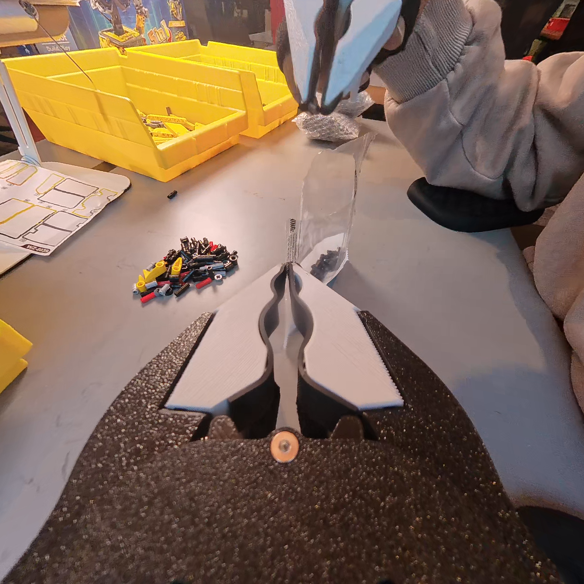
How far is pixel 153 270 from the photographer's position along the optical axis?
0.232 meters

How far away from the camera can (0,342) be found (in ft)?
0.482

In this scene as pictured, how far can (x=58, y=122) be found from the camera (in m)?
0.362

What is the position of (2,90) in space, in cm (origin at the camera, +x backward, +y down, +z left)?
(-26.3, -21.6, 31.0)

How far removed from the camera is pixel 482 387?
0.192 meters

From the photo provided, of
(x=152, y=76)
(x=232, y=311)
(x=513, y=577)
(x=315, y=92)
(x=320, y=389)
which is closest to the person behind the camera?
(x=513, y=577)

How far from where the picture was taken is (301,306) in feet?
0.347

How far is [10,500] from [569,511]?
0.323m

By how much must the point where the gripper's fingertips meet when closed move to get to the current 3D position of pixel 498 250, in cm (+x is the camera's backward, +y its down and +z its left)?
(-15.1, -3.7, -25.6)

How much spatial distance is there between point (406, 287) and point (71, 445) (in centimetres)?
29.6

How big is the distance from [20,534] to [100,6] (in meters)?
0.710

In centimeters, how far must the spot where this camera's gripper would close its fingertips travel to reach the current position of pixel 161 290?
14.0

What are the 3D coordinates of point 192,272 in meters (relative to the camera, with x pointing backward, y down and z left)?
(-0.240, -0.020, 0.098)

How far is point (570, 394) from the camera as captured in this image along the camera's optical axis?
193 millimetres

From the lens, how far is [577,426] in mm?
178

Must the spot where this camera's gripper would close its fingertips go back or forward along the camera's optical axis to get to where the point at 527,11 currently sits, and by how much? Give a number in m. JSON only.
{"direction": "forward", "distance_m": 0.597}

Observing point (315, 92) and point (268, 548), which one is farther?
point (315, 92)

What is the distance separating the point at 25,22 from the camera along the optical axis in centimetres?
22.6

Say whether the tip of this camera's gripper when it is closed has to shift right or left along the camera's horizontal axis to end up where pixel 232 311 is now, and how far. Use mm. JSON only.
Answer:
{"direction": "left", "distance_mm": 24}

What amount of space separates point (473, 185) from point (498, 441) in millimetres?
316

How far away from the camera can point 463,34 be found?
0.754 ft

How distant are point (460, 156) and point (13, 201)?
540 mm

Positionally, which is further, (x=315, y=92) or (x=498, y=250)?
(x=498, y=250)

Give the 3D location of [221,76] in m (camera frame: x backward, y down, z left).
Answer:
(-0.411, -0.361, 0.118)

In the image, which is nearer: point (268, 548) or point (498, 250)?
point (268, 548)

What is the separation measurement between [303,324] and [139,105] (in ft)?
2.128

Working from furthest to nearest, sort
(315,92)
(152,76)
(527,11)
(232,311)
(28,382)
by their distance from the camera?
(527,11)
(152,76)
(28,382)
(315,92)
(232,311)
